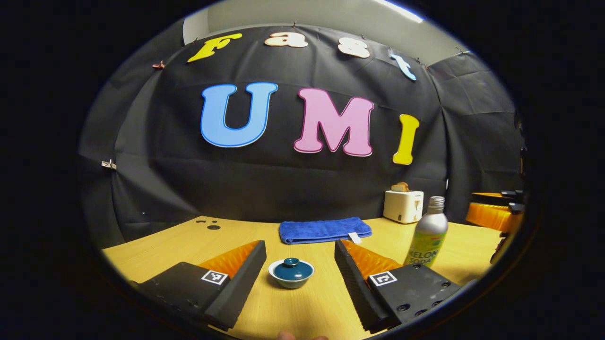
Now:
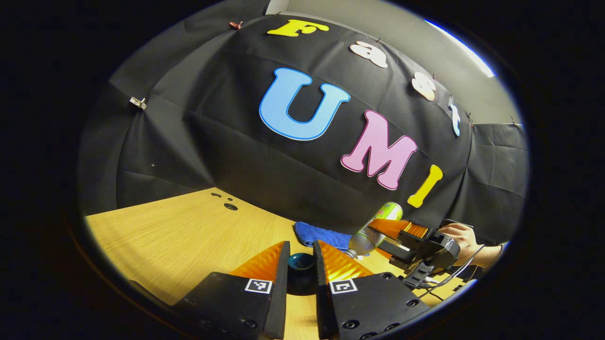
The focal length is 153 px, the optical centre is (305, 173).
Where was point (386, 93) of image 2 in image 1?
[316, 68]
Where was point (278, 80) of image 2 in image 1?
[207, 99]
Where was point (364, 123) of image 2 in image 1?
[302, 102]
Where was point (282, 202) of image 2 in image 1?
[261, 208]
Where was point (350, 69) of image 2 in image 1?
[270, 61]
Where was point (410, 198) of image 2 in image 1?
[395, 157]
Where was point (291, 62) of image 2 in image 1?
[214, 79]
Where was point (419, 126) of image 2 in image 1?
[365, 84]
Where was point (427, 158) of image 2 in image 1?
[391, 111]
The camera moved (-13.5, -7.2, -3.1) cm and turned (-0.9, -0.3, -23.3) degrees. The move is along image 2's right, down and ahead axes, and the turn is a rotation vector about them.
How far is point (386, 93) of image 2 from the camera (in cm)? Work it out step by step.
In image 1: (316, 68)
Lens distortion: too large to triangulate
Depth ≈ 60.9 cm
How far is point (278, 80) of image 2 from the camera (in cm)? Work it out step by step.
In image 1: (207, 99)
Lens distortion: too large to triangulate
Depth ≈ 53.2 cm
